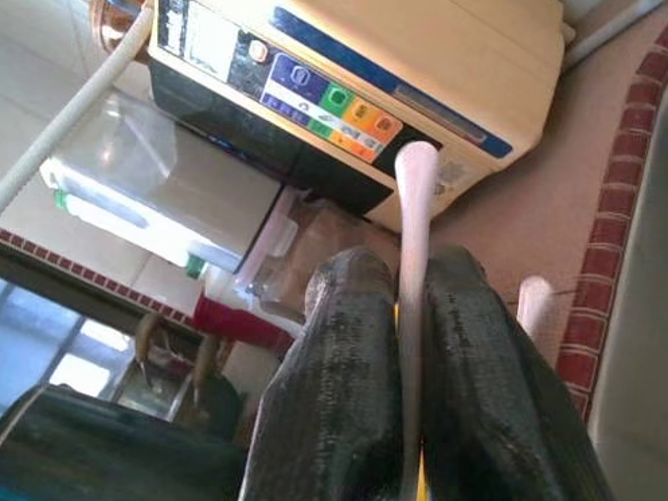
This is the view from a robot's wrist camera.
Pick the nearer of the spot at [243, 114] and the pale stick @ [413, 238].

pale stick @ [413, 238]

Pick the nearer of the spot at [454, 206] and the spot at [616, 442].

spot at [616, 442]

Pick the nearer of the spot at [627, 58] and the spot at [368, 345].

spot at [368, 345]

Pick the nearer of the spot at [328, 371] and the spot at [39, 445].

spot at [328, 371]

Please estimate how far the spot at [616, 442] lies from the spot at [243, 114]. (in millimetres) Digits only.

361

